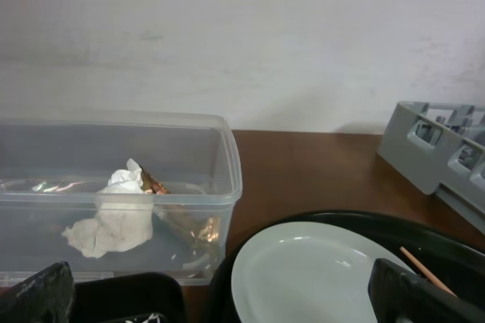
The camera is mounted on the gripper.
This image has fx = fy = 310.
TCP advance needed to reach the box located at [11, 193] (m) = 0.13
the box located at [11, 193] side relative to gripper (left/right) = left
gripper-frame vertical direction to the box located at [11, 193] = down
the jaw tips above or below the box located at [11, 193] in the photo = below
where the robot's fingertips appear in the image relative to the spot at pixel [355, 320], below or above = above
